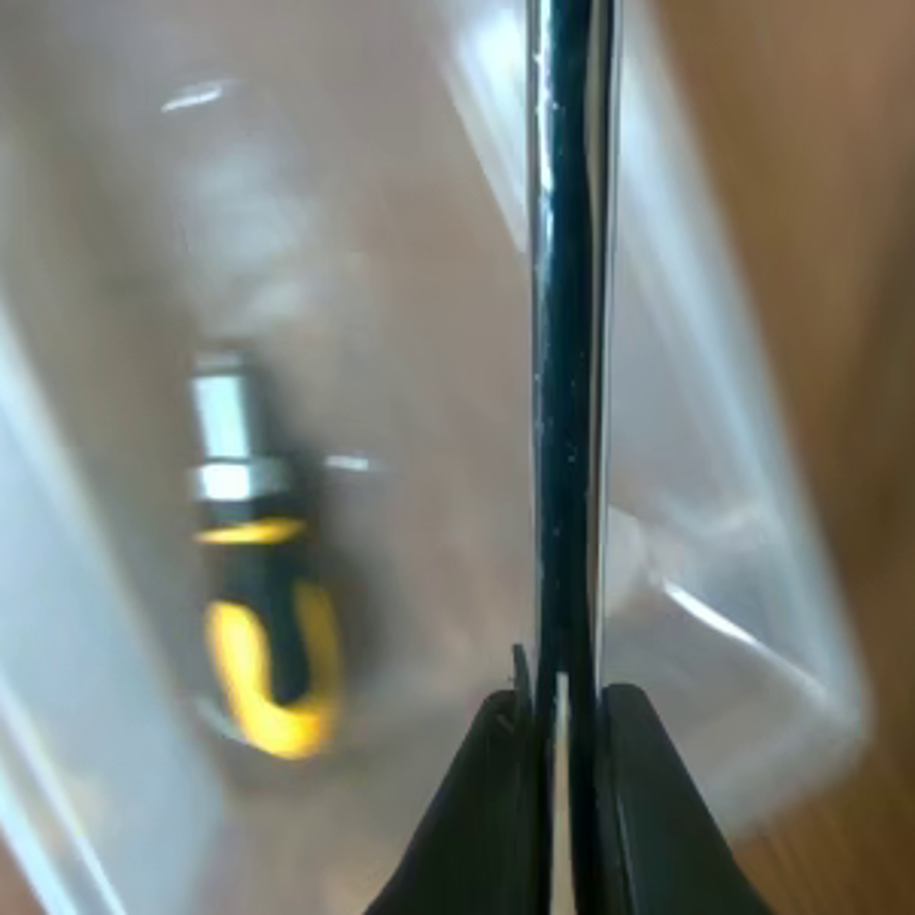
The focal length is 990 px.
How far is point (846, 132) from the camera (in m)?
0.331
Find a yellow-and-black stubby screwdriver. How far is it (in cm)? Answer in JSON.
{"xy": [269, 612], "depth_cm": 28.3}
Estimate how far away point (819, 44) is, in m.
0.326
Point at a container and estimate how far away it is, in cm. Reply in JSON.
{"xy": [86, 107], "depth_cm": 28.0}
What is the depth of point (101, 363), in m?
0.286
